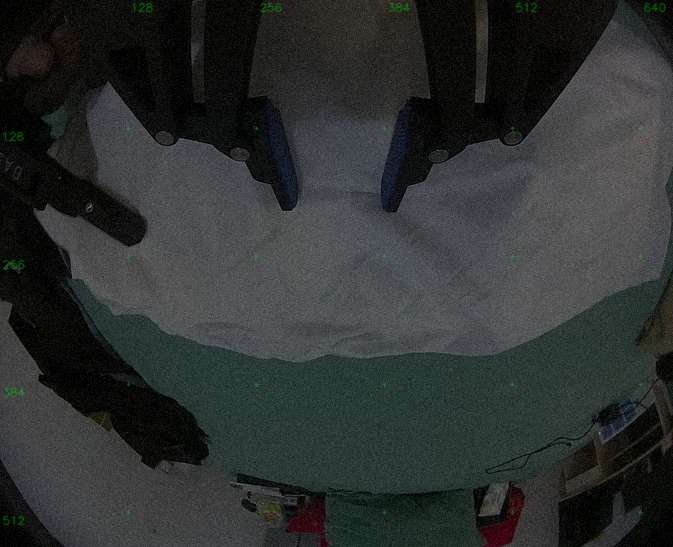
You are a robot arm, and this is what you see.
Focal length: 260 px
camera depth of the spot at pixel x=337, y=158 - 10 centimeters.
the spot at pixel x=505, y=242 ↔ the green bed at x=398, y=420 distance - 24 centimeters.
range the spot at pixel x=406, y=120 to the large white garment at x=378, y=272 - 8 centimeters.
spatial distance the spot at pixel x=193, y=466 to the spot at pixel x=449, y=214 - 230 centimeters.
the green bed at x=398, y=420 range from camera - 26 centimeters.
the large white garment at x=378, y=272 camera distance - 13 centimeters.
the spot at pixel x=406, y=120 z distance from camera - 7 centimeters.
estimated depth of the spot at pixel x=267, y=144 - 7 centimeters.
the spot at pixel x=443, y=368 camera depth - 19 centimeters.
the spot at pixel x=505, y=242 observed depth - 11 centimeters.
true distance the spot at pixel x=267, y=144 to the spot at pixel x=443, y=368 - 20 centimeters.
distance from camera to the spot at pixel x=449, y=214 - 11 centimeters.
